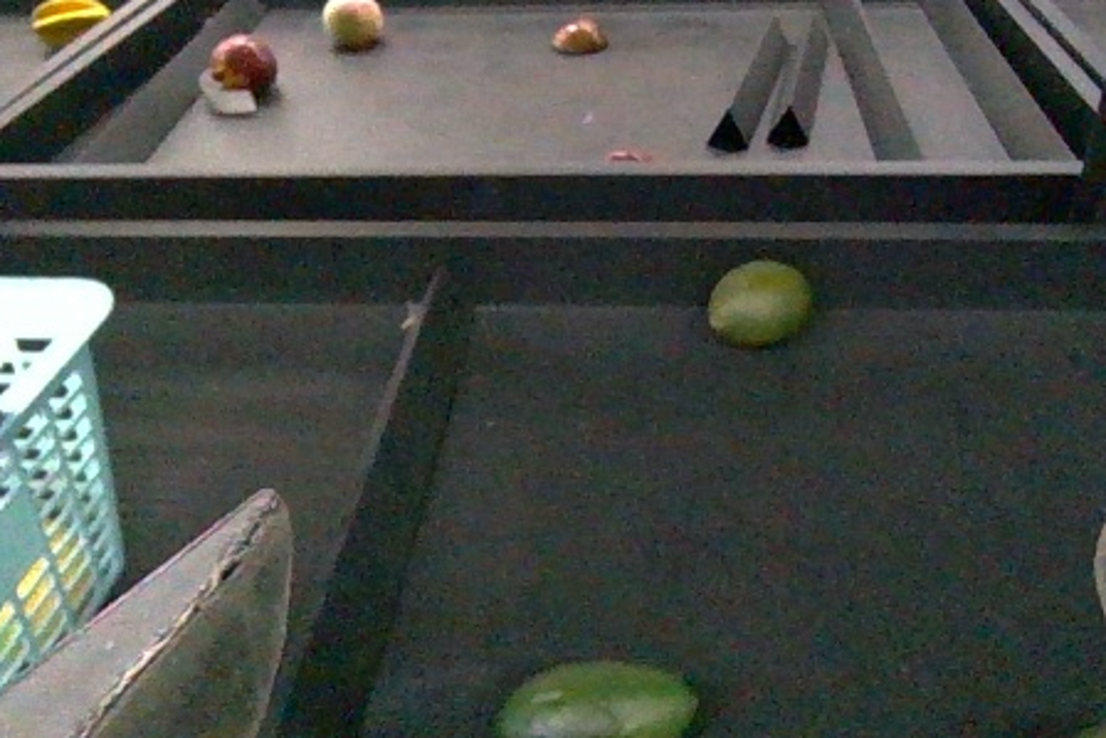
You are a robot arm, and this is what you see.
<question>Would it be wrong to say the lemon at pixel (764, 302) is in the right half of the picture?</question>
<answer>no</answer>
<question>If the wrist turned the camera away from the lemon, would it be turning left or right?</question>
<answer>left</answer>
